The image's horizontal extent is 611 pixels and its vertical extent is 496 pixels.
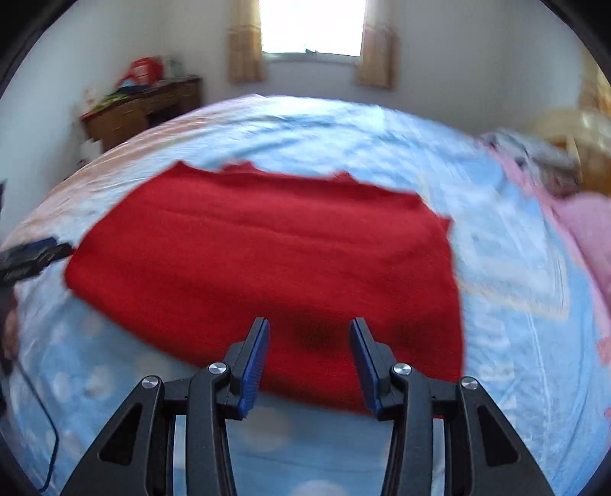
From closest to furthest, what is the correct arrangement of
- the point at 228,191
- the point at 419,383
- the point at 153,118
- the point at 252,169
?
the point at 419,383 → the point at 228,191 → the point at 252,169 → the point at 153,118

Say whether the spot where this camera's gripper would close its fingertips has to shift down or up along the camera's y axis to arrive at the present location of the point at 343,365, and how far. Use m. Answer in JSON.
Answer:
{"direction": "down", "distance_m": 0.025}

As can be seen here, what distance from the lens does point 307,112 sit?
0.67m

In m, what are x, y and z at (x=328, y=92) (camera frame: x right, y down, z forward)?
(0.183, -1.484, 1.651)

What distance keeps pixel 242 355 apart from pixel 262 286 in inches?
3.08

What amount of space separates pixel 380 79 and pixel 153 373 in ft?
6.94

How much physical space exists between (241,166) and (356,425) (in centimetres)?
33.2

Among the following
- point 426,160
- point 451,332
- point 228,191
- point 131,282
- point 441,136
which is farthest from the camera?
point 441,136

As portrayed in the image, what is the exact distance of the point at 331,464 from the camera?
0.09m

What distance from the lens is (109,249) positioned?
6.82 inches

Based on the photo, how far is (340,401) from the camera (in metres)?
0.12

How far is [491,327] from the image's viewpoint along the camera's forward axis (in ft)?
0.51

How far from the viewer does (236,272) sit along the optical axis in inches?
6.59

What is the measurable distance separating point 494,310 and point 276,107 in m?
0.88

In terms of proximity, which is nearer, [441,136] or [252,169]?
[252,169]

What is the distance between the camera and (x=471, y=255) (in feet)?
0.73

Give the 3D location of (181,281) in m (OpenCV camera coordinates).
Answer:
(-0.095, 0.014, 0.158)

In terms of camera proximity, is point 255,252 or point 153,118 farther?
point 153,118

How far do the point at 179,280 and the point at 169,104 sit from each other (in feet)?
7.47

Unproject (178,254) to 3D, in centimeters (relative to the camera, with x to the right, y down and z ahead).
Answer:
(-10.8, -0.7, 17.6)

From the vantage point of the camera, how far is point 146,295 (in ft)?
0.48

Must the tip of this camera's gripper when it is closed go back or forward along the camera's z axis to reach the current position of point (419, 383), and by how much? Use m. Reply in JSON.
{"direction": "back", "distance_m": 0.065}

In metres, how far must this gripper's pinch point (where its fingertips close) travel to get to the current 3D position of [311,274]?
0.05

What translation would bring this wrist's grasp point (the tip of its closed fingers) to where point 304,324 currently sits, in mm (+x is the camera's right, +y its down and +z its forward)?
(-3, 2, 15)

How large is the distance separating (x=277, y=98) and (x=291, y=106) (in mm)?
300

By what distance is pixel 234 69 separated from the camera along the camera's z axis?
154.2cm

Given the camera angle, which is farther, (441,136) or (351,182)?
(441,136)
